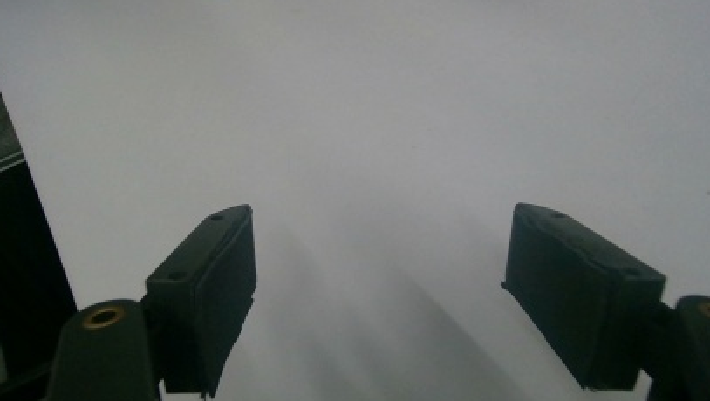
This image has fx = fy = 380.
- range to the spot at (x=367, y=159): 166mm.
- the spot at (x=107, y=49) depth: 227mm.
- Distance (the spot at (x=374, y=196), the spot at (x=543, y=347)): 79mm.
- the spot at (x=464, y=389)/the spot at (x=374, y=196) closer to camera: The spot at (x=464, y=389).
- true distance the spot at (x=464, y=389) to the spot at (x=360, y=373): 31mm.
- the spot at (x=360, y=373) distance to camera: 116mm.
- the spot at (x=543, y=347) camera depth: 118mm.
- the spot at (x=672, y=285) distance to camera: 128mm.
